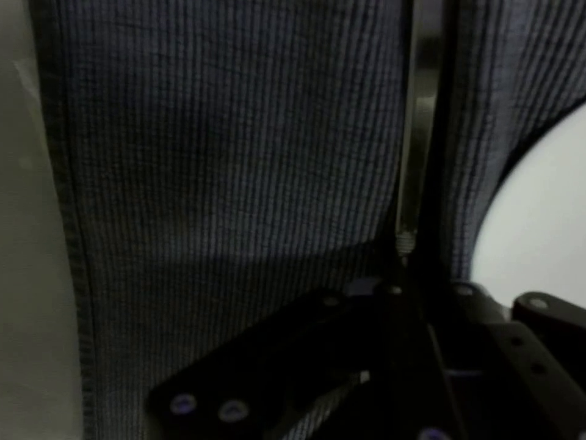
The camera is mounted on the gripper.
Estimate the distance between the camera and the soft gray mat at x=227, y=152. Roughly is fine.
16 centimeters
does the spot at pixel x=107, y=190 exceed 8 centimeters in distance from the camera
yes
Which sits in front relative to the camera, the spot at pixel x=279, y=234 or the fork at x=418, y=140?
the fork at x=418, y=140
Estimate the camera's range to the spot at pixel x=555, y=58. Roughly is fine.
12 centimeters
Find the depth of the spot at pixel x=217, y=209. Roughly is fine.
16 centimeters
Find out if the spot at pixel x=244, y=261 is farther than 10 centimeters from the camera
yes
